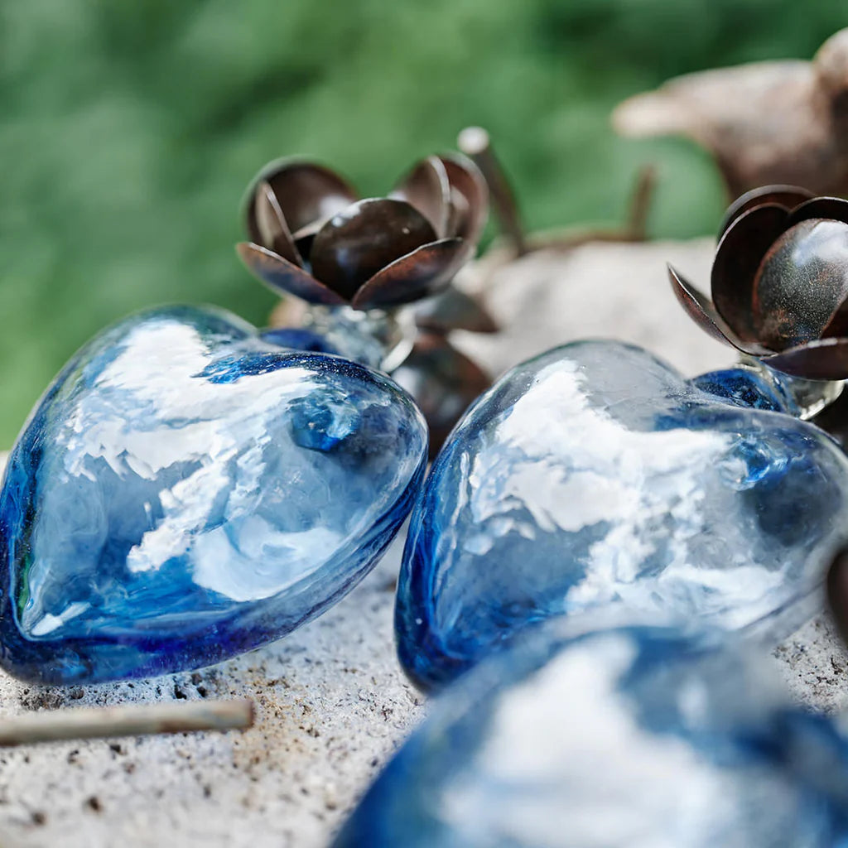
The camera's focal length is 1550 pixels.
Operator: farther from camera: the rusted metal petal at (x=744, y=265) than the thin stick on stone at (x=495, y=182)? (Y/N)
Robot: N.
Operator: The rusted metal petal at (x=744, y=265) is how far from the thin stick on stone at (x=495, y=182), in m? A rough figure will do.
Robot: 0.12
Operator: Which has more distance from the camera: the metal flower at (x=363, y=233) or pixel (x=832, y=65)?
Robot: pixel (x=832, y=65)
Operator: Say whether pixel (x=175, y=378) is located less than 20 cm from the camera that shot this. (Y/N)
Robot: N.
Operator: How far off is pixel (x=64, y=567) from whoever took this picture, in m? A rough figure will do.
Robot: 0.26
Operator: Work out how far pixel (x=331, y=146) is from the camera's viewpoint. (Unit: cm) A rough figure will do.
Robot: 54
